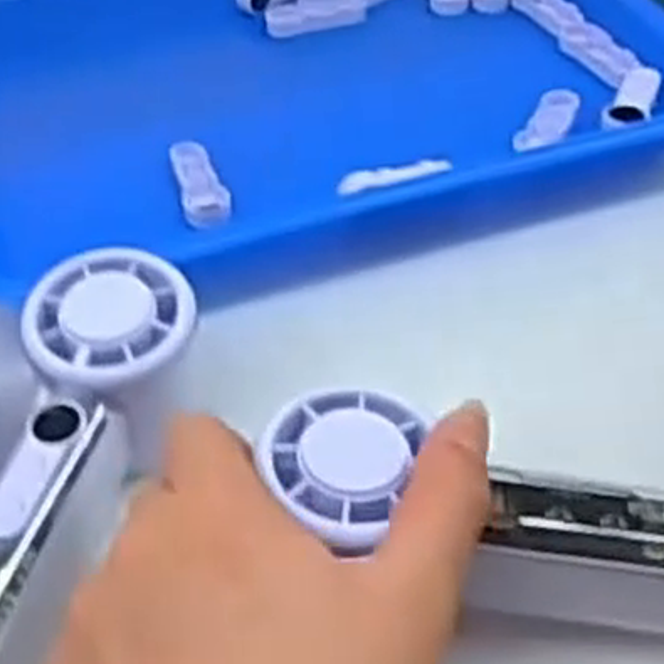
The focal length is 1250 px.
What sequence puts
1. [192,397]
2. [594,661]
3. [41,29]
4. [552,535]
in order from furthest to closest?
[41,29] → [192,397] → [594,661] → [552,535]

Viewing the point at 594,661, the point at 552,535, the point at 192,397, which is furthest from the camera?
the point at 192,397

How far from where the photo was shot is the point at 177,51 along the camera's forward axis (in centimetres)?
62.1

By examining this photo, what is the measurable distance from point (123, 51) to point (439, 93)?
162 millimetres

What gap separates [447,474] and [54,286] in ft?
0.500

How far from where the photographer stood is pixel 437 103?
632mm

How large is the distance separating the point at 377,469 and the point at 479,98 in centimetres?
31.2

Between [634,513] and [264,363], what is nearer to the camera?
[634,513]

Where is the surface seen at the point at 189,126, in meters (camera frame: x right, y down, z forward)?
(-0.071, -0.103, 0.618)

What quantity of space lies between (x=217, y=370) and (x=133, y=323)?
0.283ft

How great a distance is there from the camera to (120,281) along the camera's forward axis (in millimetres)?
417

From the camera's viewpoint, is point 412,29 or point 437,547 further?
point 412,29

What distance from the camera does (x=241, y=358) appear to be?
492mm

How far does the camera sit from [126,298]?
413mm

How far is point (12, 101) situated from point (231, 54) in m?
0.115

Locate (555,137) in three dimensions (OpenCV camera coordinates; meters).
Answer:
(0.095, -0.084, 0.541)

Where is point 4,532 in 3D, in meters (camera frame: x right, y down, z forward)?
(-0.096, 0.059, 0.367)

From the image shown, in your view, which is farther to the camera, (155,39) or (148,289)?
(155,39)

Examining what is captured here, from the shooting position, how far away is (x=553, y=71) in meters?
0.610

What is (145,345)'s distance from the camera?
40.4 centimetres

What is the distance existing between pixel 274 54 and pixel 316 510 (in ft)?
1.097

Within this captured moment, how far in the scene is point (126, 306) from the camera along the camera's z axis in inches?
16.18

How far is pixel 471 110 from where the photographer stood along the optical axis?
0.629 metres
